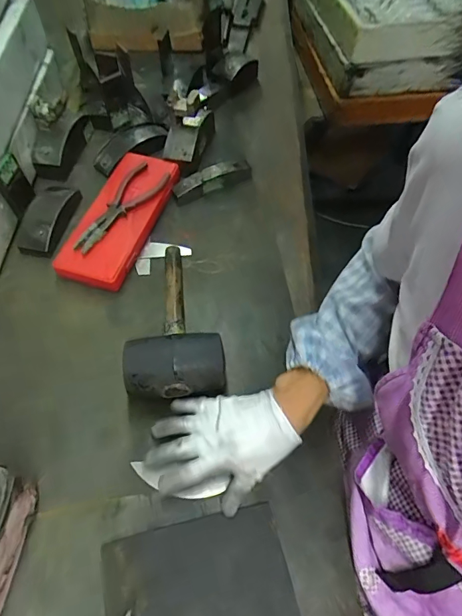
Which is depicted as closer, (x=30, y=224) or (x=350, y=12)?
(x=30, y=224)

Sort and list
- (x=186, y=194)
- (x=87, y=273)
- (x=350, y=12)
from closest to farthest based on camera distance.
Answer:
(x=87, y=273), (x=186, y=194), (x=350, y=12)

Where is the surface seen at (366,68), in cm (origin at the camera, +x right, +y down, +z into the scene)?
(35.5, -63.0, 110.2)

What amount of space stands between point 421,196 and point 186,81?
2.398 feet

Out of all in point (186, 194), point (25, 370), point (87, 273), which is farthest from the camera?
point (186, 194)

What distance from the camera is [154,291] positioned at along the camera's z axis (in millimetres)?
608

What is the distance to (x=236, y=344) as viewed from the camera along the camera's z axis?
56.0 cm

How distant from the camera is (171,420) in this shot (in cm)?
48.3

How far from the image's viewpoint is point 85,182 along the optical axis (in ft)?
2.565

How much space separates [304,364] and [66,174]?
562 millimetres

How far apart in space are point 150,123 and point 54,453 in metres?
0.581

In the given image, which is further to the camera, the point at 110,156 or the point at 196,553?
the point at 110,156

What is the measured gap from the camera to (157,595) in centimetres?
40.4

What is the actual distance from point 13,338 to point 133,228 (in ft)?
0.749

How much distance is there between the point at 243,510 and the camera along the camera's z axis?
17.74 inches

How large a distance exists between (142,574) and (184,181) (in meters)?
0.548

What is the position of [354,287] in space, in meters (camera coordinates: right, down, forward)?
(0.137, -0.022, 0.463)

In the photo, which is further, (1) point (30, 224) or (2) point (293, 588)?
(1) point (30, 224)

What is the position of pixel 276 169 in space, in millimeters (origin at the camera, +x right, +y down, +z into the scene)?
(84, -256, 776)

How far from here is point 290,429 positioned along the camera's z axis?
1.378 ft

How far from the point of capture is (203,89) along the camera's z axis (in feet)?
2.675

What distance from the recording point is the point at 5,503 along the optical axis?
0.382 meters

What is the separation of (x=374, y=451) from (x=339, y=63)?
41.70 inches
